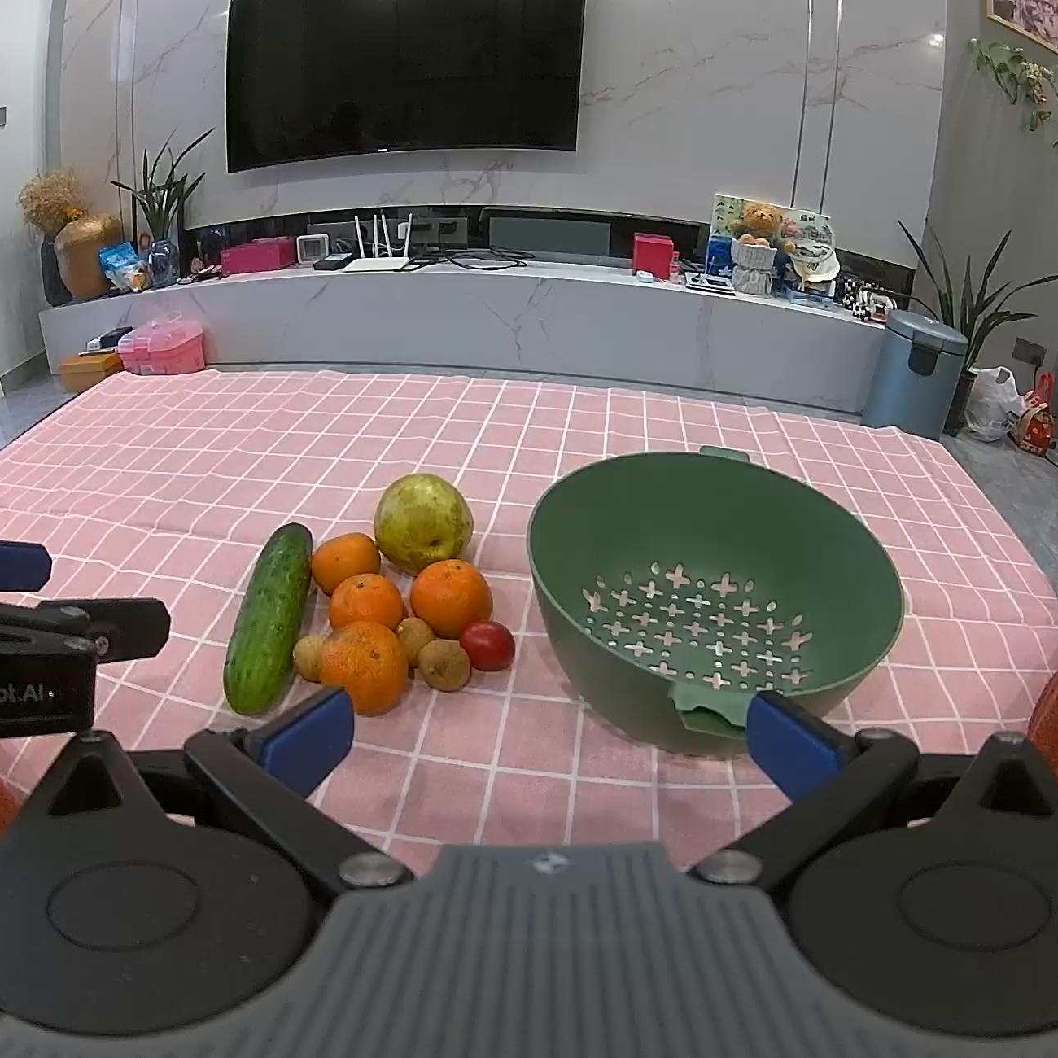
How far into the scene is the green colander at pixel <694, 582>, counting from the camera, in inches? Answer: I'd estimate 15.6 inches.
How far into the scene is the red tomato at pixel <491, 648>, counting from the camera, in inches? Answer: I'd estimate 12.6 inches.
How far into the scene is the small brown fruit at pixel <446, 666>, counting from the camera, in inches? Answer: I'd estimate 12.0 inches.
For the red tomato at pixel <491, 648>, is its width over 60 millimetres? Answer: No
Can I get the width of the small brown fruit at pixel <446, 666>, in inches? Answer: 1.1 inches or so.
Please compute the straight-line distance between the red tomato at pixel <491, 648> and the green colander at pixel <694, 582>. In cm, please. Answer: 15.0 centimetres
